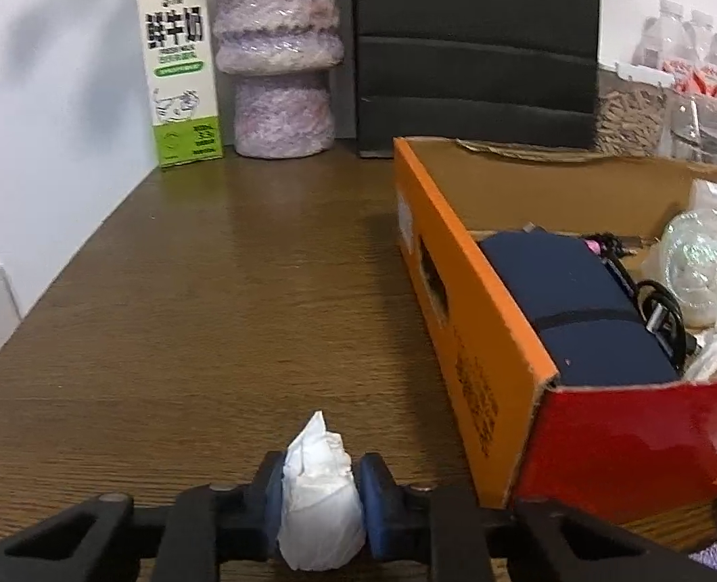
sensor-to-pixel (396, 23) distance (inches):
17.9
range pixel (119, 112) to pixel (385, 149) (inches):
14.1
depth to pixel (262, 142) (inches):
20.2
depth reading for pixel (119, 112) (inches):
23.1
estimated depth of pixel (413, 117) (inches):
19.7
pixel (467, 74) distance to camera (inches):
18.9
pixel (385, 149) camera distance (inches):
20.3
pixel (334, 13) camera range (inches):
18.3
